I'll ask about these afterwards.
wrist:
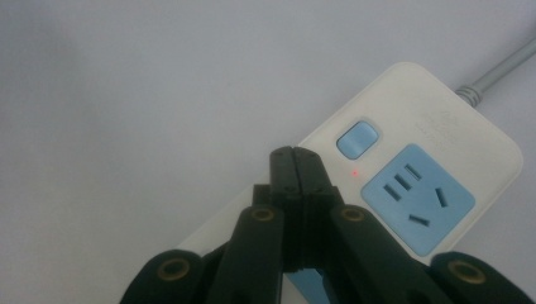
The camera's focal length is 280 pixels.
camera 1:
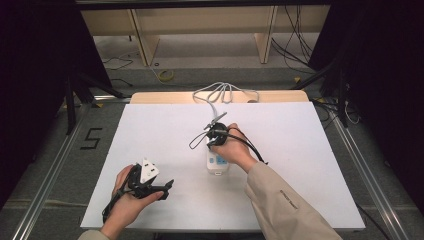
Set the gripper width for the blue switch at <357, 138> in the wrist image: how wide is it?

Close to 0.011 meters.

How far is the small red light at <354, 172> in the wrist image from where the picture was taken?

0.114 meters or so.

